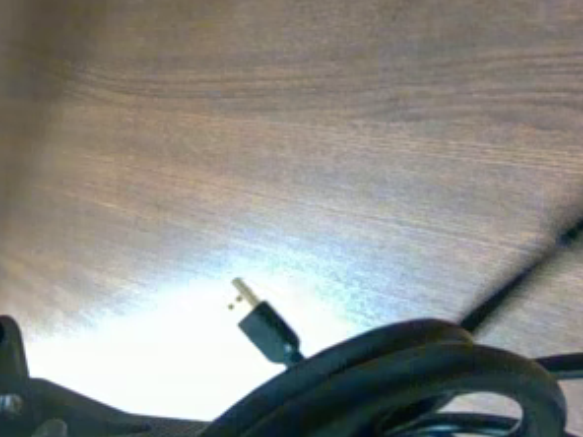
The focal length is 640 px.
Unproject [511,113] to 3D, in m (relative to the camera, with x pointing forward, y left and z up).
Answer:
(0.369, -0.112, 0.056)

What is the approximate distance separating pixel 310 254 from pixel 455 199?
0.363ft

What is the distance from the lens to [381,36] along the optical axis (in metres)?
0.411

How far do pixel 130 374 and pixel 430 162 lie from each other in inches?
14.64

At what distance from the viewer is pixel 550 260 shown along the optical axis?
0.365 meters

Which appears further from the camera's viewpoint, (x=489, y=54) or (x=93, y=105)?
(x=93, y=105)

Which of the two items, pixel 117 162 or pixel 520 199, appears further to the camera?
pixel 117 162

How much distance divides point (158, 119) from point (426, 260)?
0.265 metres

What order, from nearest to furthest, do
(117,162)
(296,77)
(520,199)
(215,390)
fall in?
(520,199), (296,77), (215,390), (117,162)

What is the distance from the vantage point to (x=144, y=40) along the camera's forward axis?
1.807 feet

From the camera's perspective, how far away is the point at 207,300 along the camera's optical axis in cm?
53.2

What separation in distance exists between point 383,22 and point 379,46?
0.014 meters

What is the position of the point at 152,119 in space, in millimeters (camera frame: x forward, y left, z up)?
(553, 122, 88)

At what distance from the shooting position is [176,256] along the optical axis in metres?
0.552

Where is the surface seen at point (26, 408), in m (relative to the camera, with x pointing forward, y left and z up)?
(0.148, 0.065, -0.047)

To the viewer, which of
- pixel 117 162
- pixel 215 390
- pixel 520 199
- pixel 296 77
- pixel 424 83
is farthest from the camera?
pixel 117 162

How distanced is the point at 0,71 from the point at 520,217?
0.616 metres

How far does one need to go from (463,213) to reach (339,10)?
5.92 inches

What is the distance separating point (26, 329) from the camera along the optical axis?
0.748 m

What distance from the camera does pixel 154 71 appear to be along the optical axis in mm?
545

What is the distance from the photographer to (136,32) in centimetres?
55.6

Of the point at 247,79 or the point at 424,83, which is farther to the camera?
the point at 247,79

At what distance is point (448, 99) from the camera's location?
0.389 metres
